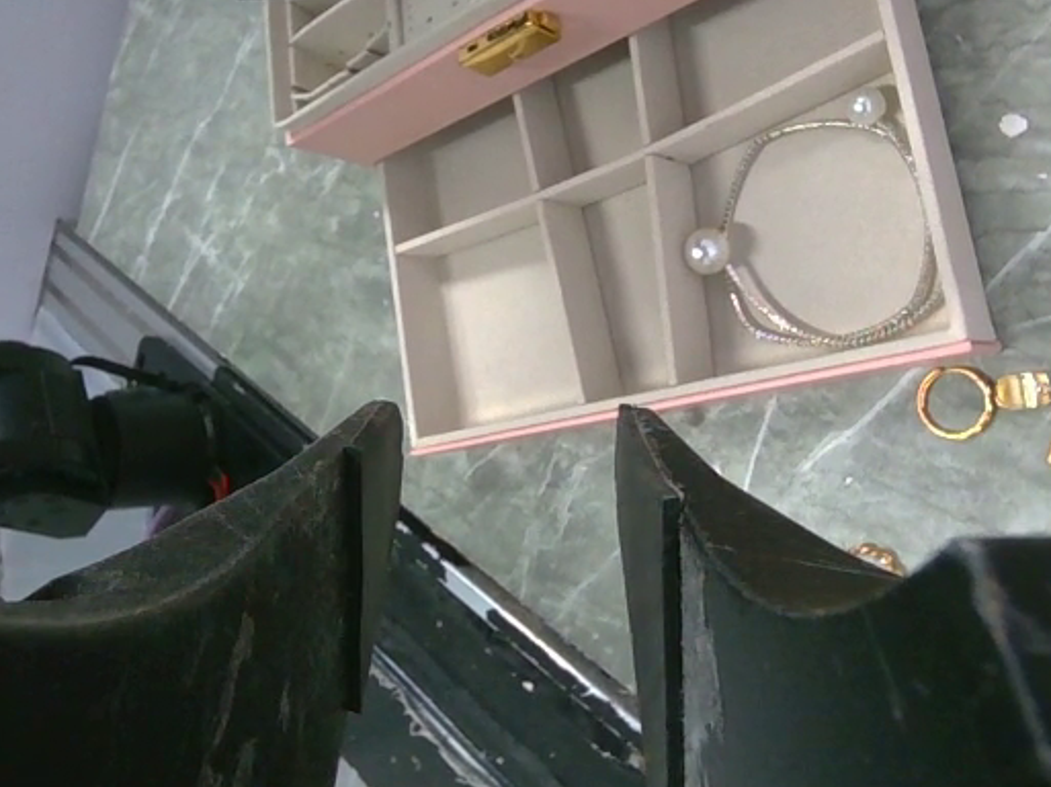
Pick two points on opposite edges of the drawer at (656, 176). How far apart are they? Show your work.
Real size ~ 12.4 cm
Endpoints: (627, 38), (705, 400)
Size in pixels = sqrt((705 - 627)**2 + (400 - 38)**2) = 370 px
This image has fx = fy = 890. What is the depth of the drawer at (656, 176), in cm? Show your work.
Depth = focal length * real size / size in pixels = 890 * 12.4 / 370 = 29.8 cm
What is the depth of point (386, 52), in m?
0.327
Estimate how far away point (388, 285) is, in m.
0.428
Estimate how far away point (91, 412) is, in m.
0.451
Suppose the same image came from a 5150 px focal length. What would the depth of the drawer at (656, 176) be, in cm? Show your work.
Depth = focal length * real size / size in pixels = 5150 * 12.4 / 370 = 172.6 cm
